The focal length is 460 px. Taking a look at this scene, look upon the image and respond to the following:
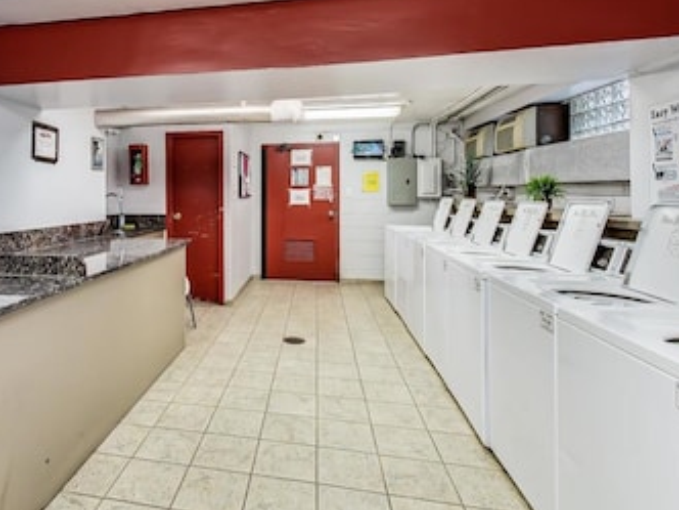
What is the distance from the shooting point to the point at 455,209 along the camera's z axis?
18.2 ft

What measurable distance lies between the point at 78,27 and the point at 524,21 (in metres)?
2.05

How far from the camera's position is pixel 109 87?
7.19 feet

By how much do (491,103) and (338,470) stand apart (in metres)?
3.97

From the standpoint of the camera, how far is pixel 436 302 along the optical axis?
3.55 metres

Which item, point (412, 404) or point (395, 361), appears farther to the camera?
point (395, 361)

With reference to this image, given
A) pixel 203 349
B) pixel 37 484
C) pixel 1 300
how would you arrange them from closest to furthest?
pixel 1 300 → pixel 37 484 → pixel 203 349

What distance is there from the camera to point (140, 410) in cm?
261

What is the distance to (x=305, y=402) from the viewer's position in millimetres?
2994

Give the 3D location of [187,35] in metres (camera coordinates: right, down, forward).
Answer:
(-0.74, -1.06, 2.03)

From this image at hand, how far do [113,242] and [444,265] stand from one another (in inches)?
90.0

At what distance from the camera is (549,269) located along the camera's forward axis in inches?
114

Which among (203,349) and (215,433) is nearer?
(215,433)

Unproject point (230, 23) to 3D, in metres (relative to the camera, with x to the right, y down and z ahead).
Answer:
(-0.53, -1.10, 2.04)

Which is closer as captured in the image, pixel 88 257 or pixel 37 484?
pixel 37 484

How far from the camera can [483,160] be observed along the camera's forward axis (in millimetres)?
5816

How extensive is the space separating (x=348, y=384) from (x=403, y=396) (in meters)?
0.35

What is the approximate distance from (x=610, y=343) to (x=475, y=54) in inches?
48.1

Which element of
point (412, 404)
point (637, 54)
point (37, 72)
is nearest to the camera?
point (37, 72)

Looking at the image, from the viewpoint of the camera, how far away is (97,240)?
3.26 m

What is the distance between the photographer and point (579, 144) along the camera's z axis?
388 cm

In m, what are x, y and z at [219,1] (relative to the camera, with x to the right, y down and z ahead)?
(-0.56, -1.18, 1.97)

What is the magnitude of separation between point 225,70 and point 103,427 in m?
1.88
